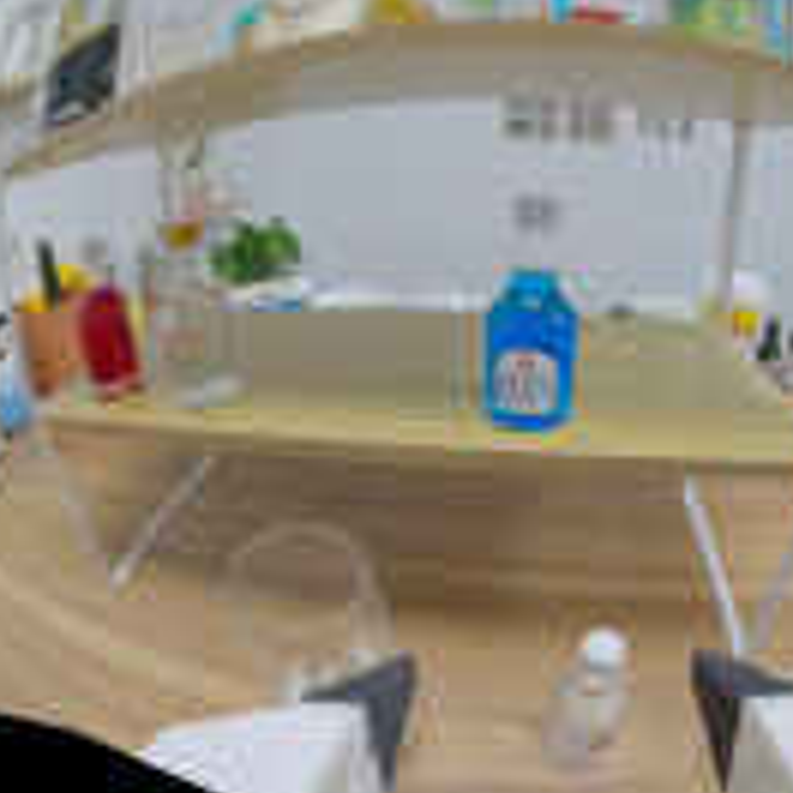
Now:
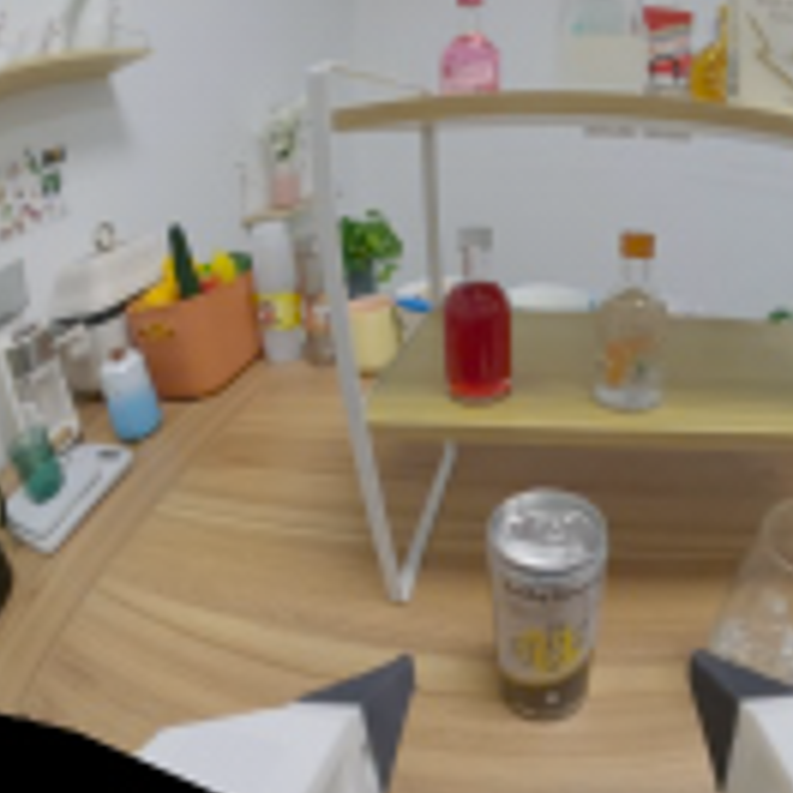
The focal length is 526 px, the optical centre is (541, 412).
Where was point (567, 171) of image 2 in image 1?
[487, 175]
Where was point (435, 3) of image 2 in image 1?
hidden
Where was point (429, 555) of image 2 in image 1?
[152, 549]
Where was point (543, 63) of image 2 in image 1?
hidden
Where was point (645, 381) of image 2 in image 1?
[204, 377]
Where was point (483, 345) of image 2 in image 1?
[99, 346]
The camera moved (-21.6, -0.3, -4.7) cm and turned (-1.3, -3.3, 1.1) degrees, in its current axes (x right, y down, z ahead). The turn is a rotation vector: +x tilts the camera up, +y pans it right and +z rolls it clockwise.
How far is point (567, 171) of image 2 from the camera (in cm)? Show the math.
Same point in image 1: (487, 175)
Lens distortion: too large to triangulate
Estimated depth ≈ 187.7 cm
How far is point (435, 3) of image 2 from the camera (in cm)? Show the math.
Same point in image 1: hidden, so can't triangulate
Estimated depth ≈ 153.9 cm
